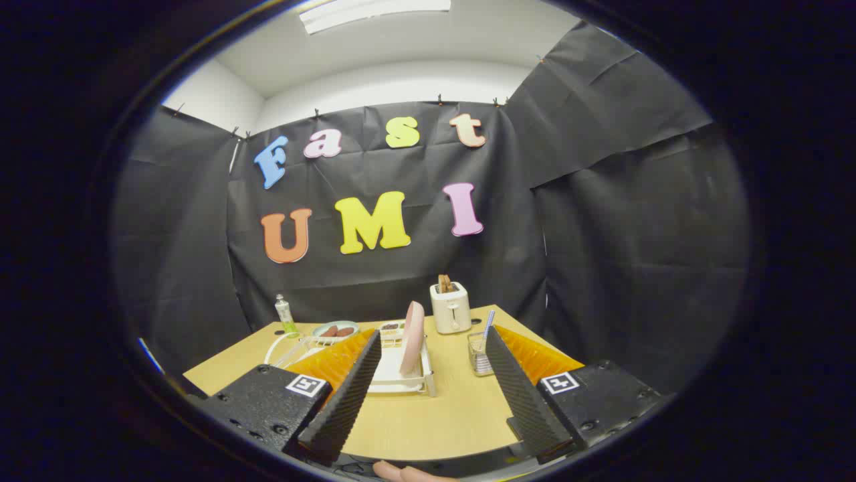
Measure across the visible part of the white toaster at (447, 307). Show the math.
Actual size ≈ 12.2 cm
Endpoints: (433, 310), (468, 305)
Apparent size = sqrt((468 - 433)^2 + (310 - 305)^2) = 35 px
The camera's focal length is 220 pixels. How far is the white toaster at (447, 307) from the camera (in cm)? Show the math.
Distance = focal length * actual size / apparent size = 220 * 12.2 / 35 = 76.7 cm
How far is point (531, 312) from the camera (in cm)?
113.2
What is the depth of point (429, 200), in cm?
109.0
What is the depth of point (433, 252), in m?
1.069
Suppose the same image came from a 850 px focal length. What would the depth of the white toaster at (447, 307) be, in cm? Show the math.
Distance = focal length * actual size / apparent size = 850 * 12.2 / 35 = 296.3 cm
